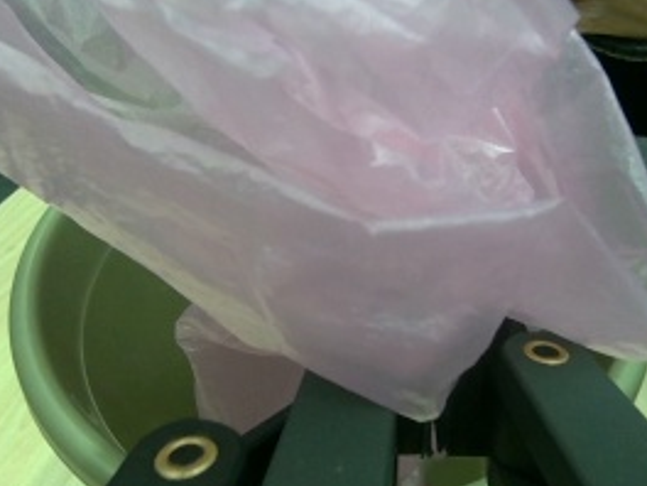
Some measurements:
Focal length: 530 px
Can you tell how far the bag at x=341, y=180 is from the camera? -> approximately 7.6 cm
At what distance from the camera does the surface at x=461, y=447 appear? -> approximately 8.1 cm
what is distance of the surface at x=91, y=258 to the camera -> approximately 22.1 cm
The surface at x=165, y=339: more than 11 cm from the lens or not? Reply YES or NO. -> YES
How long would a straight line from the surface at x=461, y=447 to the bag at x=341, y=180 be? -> approximately 4.5 cm
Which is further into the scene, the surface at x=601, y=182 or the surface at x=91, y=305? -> the surface at x=91, y=305
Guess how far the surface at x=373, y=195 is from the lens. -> approximately 7.6 cm
